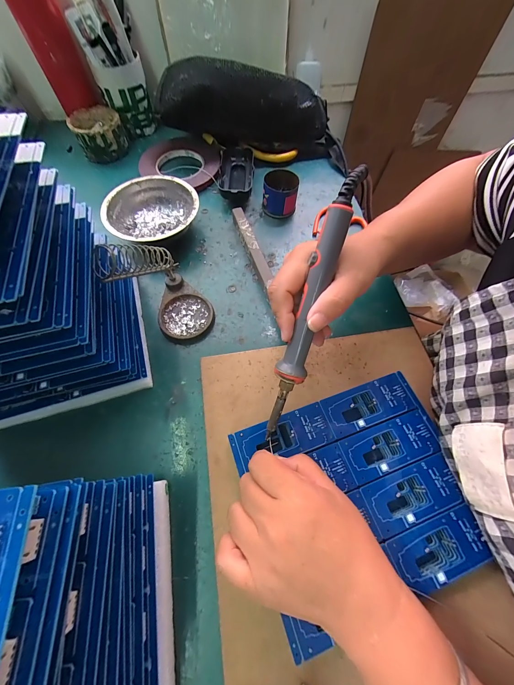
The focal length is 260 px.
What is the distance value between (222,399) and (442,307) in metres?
0.91

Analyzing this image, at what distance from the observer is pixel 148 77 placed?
0.47 metres

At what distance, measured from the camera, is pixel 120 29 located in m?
0.38

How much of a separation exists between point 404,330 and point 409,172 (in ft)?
1.83

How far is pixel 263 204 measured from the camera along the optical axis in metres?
0.40

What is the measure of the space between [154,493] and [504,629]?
11.82 inches

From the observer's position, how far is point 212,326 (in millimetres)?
321

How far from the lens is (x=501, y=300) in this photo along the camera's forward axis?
0.18 m

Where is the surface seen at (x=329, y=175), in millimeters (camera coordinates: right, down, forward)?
(122, -284, 438)

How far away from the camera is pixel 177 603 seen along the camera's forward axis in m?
0.21

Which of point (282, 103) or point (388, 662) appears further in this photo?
point (282, 103)

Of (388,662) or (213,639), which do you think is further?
(213,639)

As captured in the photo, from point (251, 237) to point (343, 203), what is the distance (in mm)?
198

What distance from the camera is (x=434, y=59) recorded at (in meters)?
0.49

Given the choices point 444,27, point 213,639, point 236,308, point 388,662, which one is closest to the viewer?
point 388,662

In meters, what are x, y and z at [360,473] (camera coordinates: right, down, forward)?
(0.094, 0.119, 0.234)

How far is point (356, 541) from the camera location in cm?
16.5

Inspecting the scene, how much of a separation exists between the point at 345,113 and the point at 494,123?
33.4 centimetres

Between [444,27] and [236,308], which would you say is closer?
[236,308]

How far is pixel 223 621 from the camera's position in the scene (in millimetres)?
205

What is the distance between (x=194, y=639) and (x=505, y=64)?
0.95 metres

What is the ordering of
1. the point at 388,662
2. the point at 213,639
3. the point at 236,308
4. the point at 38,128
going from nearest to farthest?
1. the point at 388,662
2. the point at 213,639
3. the point at 236,308
4. the point at 38,128

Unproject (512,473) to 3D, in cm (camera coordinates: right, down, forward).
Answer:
(15.6, 7.9, 15.6)
